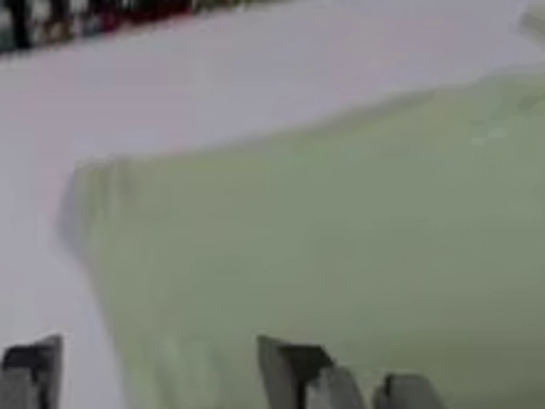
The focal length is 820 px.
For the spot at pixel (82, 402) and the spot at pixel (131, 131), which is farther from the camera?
The spot at pixel (131, 131) lies farther out.

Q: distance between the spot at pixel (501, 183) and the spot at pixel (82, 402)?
About 258 mm apart.

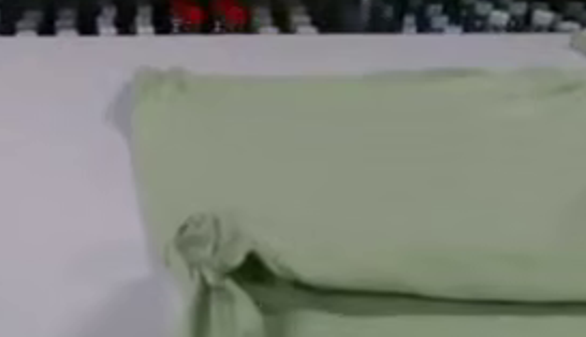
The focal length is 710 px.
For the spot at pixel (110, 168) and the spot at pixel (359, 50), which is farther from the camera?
The spot at pixel (359, 50) lies farther out.

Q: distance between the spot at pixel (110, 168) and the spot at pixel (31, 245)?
About 78 mm apart.

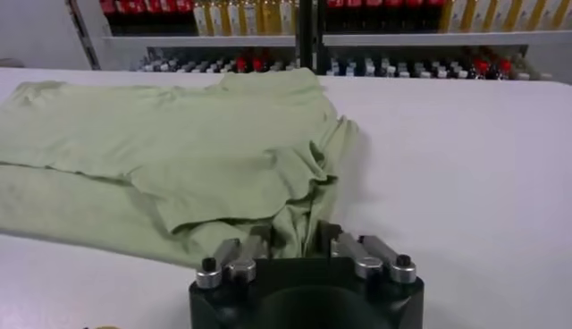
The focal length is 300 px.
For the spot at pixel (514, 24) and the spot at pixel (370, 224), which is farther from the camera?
The spot at pixel (514, 24) lies farther out.

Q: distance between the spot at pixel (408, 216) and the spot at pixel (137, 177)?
About 257 mm apart.

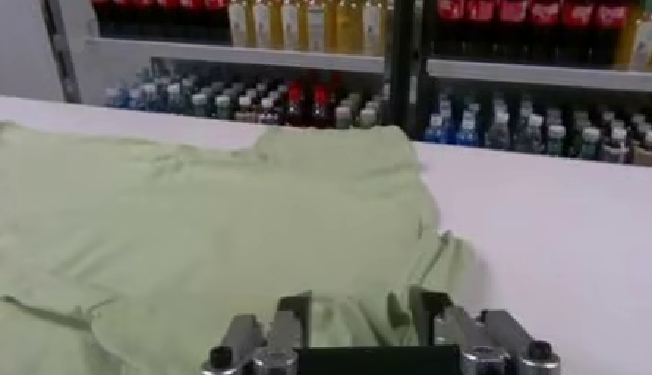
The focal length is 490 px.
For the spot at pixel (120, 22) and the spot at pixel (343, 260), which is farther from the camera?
The spot at pixel (120, 22) lies farther out.

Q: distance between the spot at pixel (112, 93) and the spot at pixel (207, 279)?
About 1363 mm apart.

